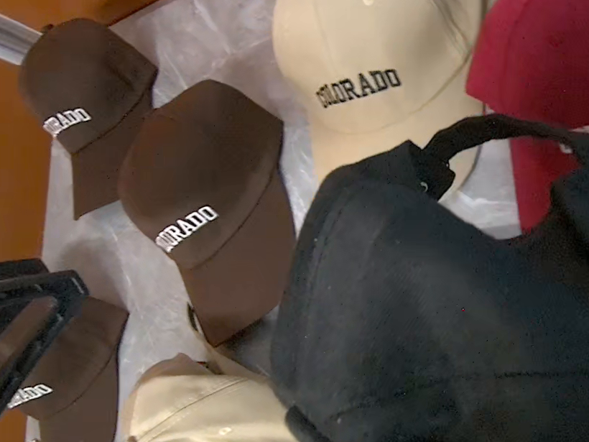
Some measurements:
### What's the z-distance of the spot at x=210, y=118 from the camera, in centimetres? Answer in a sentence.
The range from the camera to the spot at x=210, y=118 is 48.1 cm.

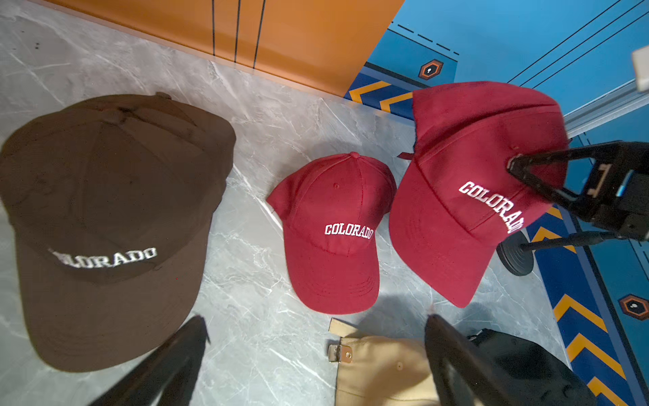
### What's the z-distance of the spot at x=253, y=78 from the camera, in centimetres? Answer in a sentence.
The range from the camera to the spot at x=253, y=78 is 42.6 cm.

